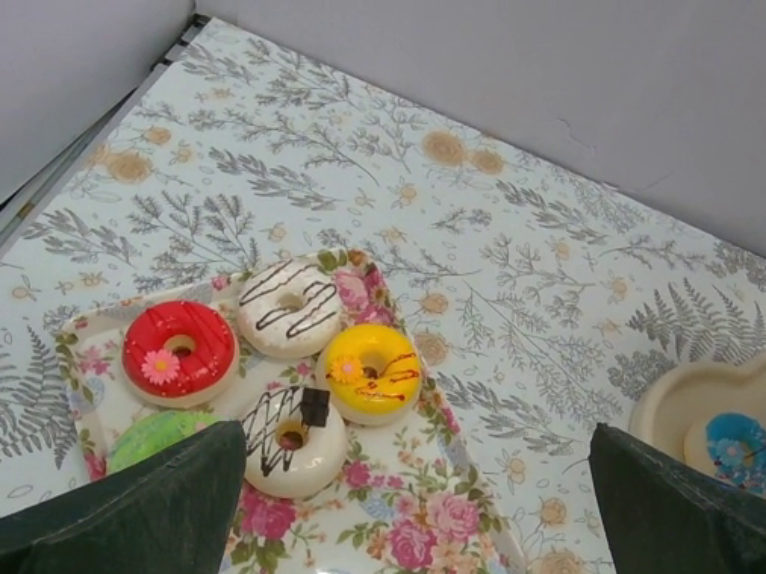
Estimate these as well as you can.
After rotating the image 180 degrees, would the lime-green donut near (158, 430) be shown higher than the white donut near (289, 312)?
Answer:
Yes
Judged from the camera's view, is the sentence 'the white donut near (289, 312) is not on the gripper's right' true or false?
Answer:
True
Suppose the white donut near (289, 312) stays put and the lime-green donut near (158, 430) gets nudged away from it. Seen from the camera, does the lime-green donut near (158, 430) slide left or right?
Answer:
Left
